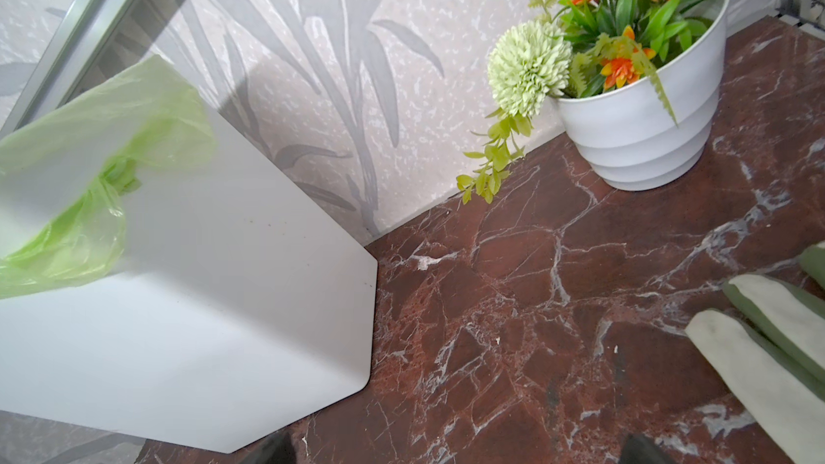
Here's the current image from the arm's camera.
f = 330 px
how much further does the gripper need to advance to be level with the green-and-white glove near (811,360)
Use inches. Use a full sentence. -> Ignoring sideways offset, the green-and-white glove near (811,360) is ahead of the fingertips along the tool axis by 2.9 in.
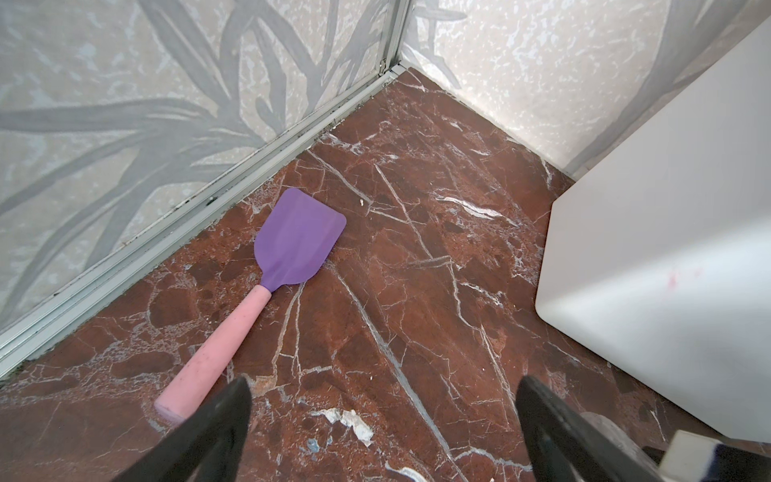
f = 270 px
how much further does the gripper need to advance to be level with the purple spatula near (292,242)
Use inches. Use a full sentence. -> Ignoring sideways offset, the purple spatula near (292,242) is ahead of the fingertips along the tool axis by 7.1 in.
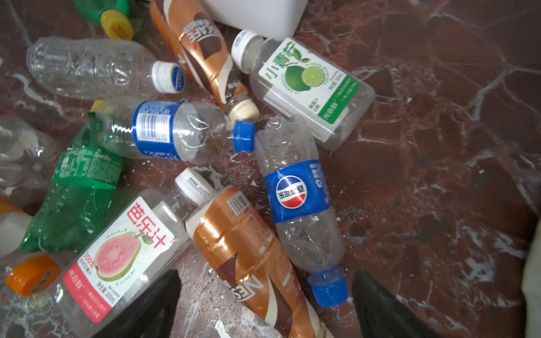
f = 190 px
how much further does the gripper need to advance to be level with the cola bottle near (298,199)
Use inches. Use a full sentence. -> Ignoring sideways offset, the cola bottle near (298,199) is ahead of the fingertips along the tool axis by 2.7 in.
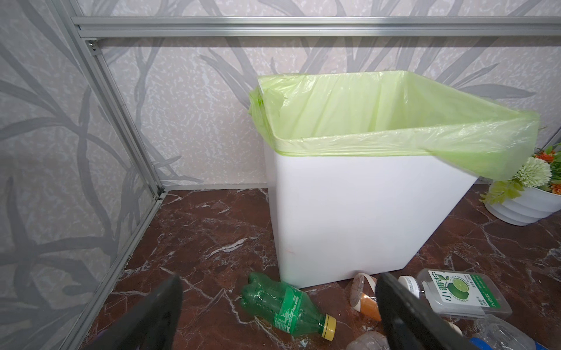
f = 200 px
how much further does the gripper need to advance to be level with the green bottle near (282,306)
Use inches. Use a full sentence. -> Ignoring sideways offset, the green bottle near (282,306) is ahead of the fingertips along the tool axis by 5.1 in.
